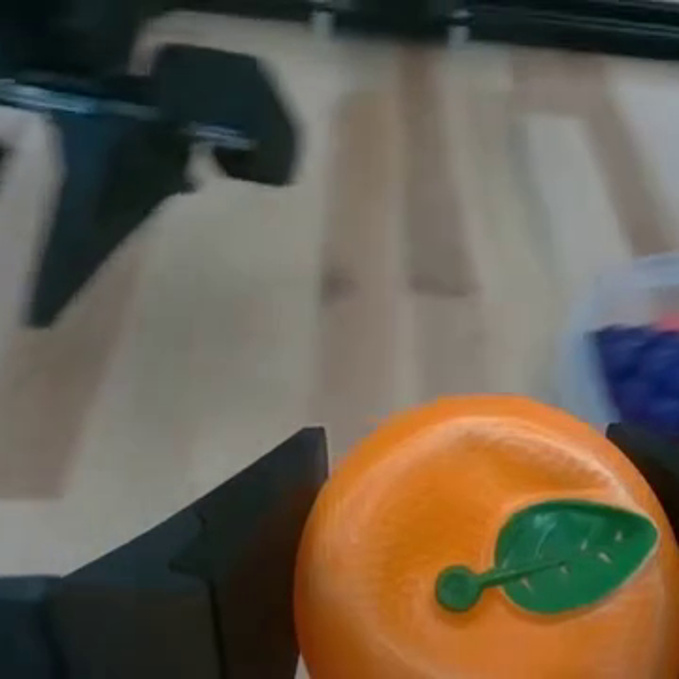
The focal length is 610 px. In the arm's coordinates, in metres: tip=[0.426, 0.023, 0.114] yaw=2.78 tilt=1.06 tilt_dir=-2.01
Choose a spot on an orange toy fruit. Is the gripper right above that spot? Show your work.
Orange toy fruit: pixel (493, 547)
Where the gripper would land: (389, 637)
Error right in the image: about -0.004 m
Error up in the image: about -0.027 m (as if seen from straight overhead; perspective puts the point's pixel above the landing spot)
Image right, in the arm's axes = (cos(yaw), sin(yaw)) = (cos(2.78), sin(2.78)) = (-0.935, 0.354)
Image up, in the arm's axes = (-sin(yaw), cos(yaw)) = (-0.354, -0.935)
Move = error right * image right + error up * image up = -0.004 * (-0.935, 0.354) + (-0.027) * (-0.354, -0.935) = (0.013, 0.024) m
Goal = tip + move = (0.426, 0.023) + (0.013, 0.024) = (0.439, 0.047) m
Length of the move = sqrt(0.013^2 + 0.024^2) = 0.027 m
Lined up (within 0.02 m)? 0.027 >= 0.02, so no
